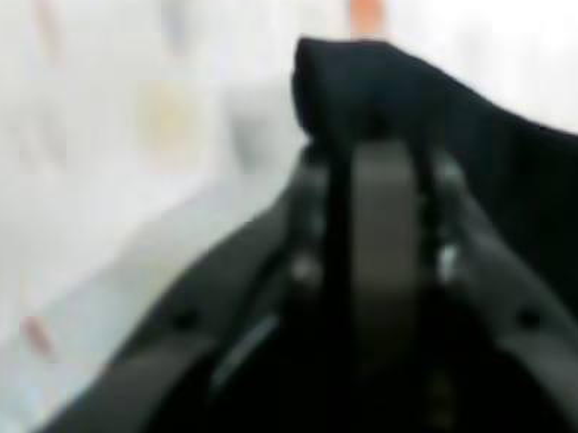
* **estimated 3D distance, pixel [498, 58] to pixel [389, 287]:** 5.7 cm
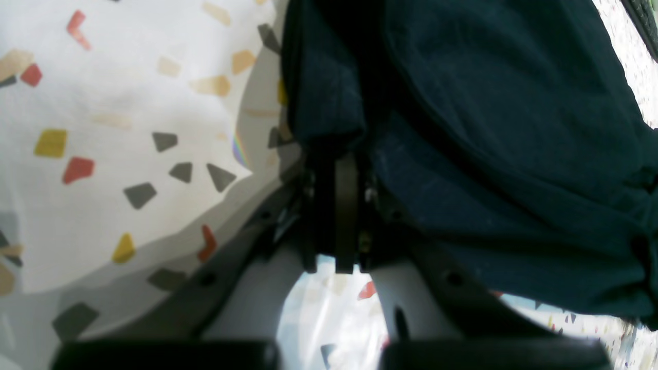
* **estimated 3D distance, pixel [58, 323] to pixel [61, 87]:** 6.7 cm
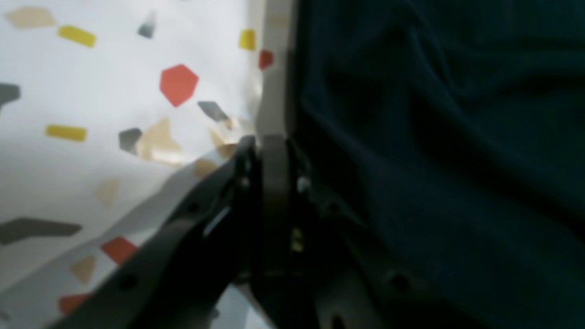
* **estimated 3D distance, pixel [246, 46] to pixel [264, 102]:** 2.0 cm
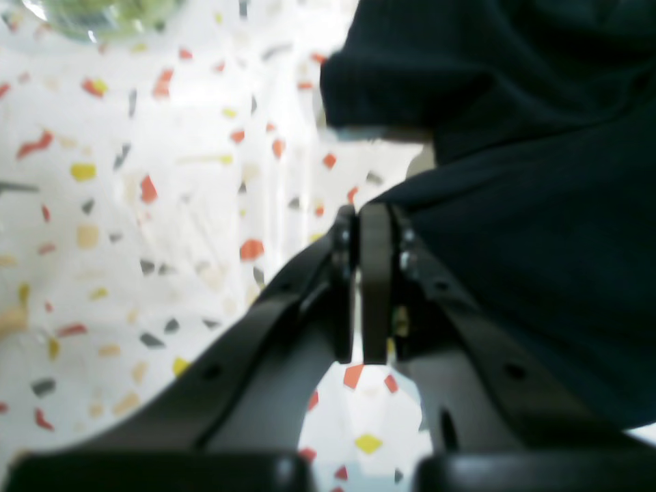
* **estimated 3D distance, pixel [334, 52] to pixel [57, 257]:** 18.5 cm
